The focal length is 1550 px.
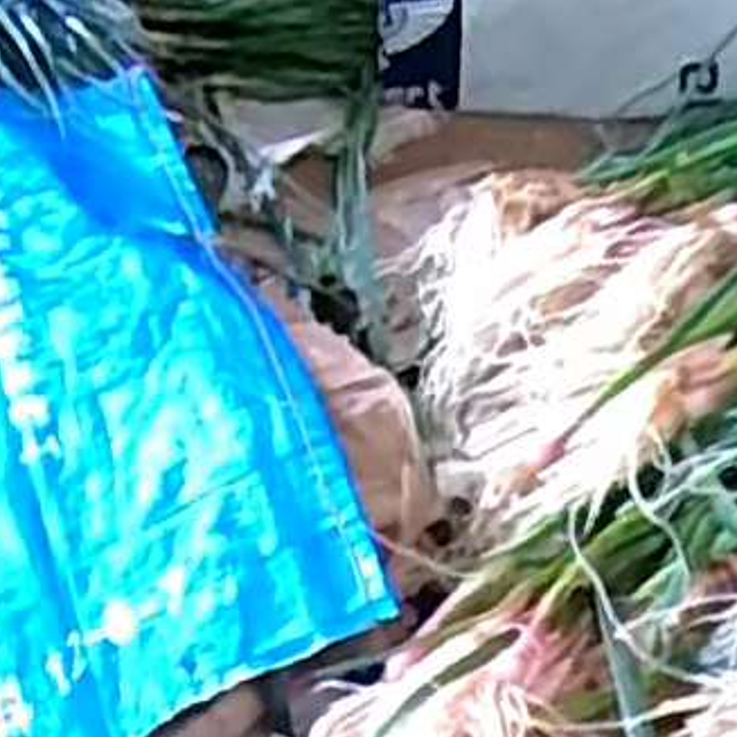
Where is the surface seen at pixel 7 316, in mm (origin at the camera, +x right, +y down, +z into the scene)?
(-189, -27, 812)

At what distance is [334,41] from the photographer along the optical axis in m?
1.281

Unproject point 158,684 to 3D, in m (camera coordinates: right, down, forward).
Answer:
(-0.086, 0.130, 0.634)

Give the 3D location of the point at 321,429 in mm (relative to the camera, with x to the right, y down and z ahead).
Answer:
(-22, 28, 721)

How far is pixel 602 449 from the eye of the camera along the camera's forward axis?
25.97 inches

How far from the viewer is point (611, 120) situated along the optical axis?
1.337m

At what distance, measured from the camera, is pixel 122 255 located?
815 mm

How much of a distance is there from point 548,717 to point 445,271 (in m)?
0.378

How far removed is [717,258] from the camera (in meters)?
0.808

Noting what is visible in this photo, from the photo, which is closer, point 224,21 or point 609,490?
point 609,490

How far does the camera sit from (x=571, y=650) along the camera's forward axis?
0.622 meters

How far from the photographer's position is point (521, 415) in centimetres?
78.6

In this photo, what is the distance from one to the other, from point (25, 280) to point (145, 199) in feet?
0.389

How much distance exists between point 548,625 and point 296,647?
0.101 meters

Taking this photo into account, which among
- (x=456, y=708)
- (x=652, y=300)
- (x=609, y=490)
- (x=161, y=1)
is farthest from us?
(x=161, y=1)

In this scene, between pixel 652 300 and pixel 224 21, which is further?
pixel 224 21

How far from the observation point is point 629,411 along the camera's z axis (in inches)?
26.41

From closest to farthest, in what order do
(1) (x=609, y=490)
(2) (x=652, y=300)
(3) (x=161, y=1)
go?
(1) (x=609, y=490) < (2) (x=652, y=300) < (3) (x=161, y=1)

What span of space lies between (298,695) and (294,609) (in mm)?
77

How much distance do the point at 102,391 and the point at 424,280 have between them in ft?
0.776

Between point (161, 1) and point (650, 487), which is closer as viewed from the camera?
point (650, 487)

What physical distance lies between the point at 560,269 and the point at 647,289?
64 millimetres

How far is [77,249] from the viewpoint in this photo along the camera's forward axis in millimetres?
838
